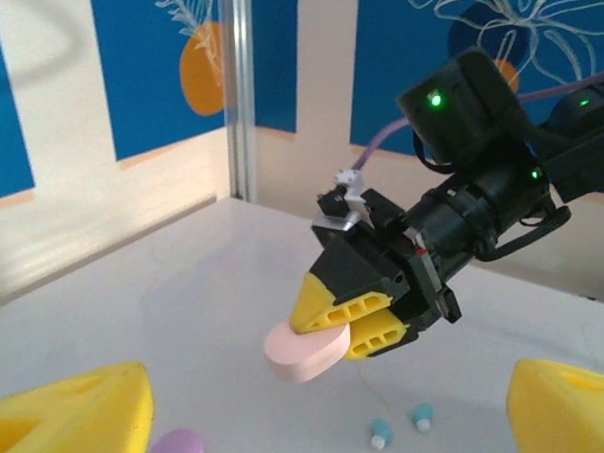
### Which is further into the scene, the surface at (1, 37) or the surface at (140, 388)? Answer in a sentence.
That would be the surface at (1, 37).

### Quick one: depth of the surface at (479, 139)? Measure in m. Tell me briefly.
0.308 metres, roughly.

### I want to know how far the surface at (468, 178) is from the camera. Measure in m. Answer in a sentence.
The camera is 0.320 metres from the surface at (468, 178).

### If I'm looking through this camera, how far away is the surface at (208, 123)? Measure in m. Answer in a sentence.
It's 0.870 metres away.

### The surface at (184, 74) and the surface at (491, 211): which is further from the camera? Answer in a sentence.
The surface at (184, 74) sits farther back.

